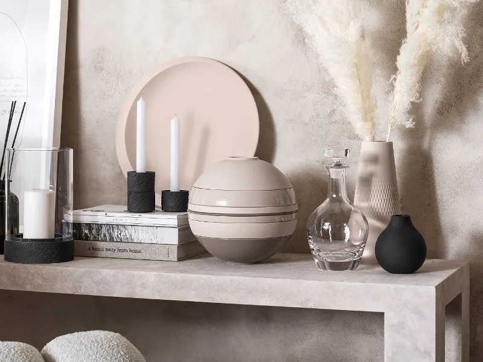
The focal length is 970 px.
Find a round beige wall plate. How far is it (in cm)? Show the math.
Position in the image: (198, 115)
Endpoints: (116, 148), (251, 93)
Size in the image = √((251 - 116)² + (148 - 93)²) = 146 px
Actual size ≈ 31.3 cm
Depth = focal length × actual size / size in the image = 970 × 31.3 / 146 = 208.0 cm
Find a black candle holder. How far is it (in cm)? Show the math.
Position in the image: (38, 205)
Endpoints: (37, 263), (40, 148)
Size in the image = √((40 - 37)² + (263 - 148)²) = 115 px
Actual size ≈ 22.6 cm
Depth = focal length × actual size / size in the image = 970 × 22.6 / 115 = 190.6 cm
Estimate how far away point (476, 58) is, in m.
1.914
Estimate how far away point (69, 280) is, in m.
1.852
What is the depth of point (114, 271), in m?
1.830
